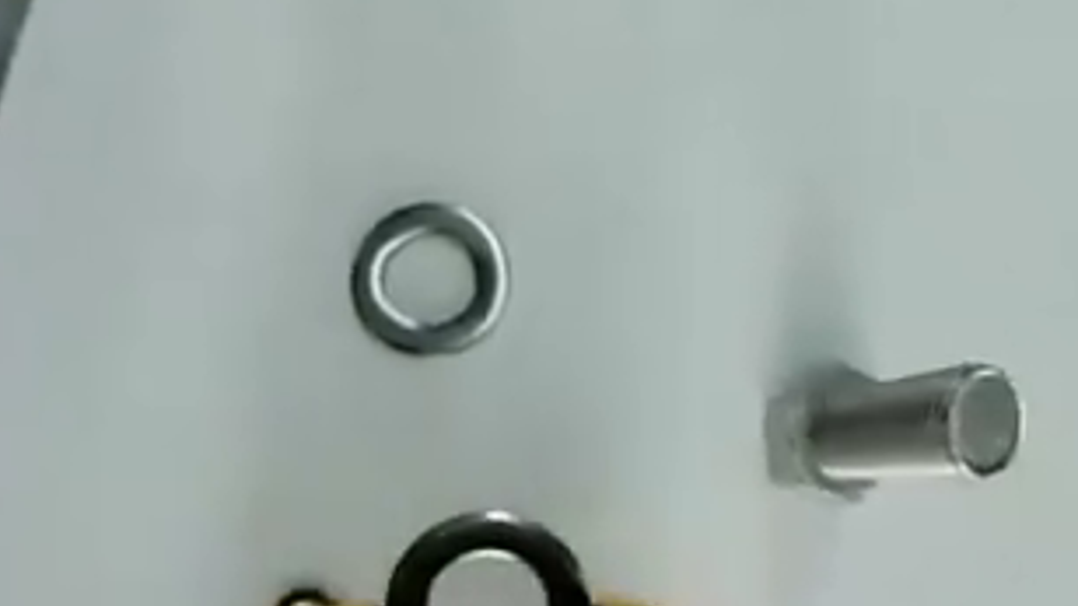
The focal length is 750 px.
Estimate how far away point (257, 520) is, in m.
0.16
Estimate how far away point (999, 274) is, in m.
0.16
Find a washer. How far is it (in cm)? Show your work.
Position in the image: (425, 218)
Opposite edges: (351, 280), (505, 280)
Size in the image = 505 - 351 = 154 px
Actual size: about 3.5 cm
Distance from the camera = focal length * actual size / size in the image = 750 * 3.5 / 154 = 17.0 cm
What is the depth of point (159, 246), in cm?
17.3
